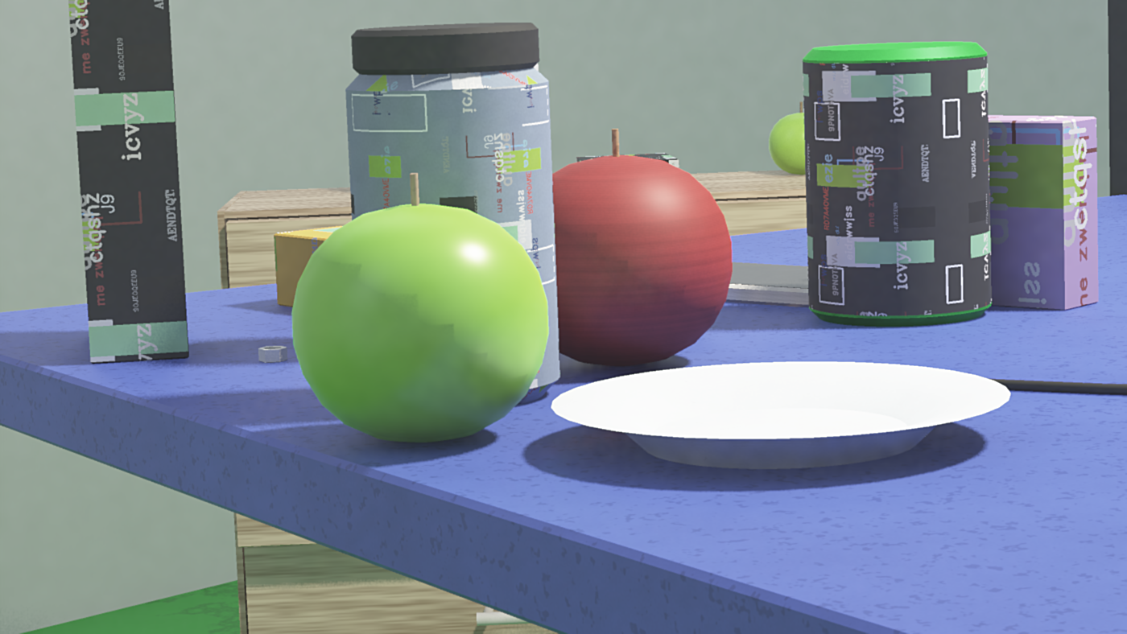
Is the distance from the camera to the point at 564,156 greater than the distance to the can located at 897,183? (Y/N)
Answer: Y
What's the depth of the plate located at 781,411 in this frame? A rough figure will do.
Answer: Approximately 0.86 metres
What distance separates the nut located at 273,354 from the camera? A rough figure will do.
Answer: Approximately 1.03 metres
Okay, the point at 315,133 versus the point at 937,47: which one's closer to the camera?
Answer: The point at 937,47
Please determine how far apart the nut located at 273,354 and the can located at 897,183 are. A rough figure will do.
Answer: Approximately 0.25 metres
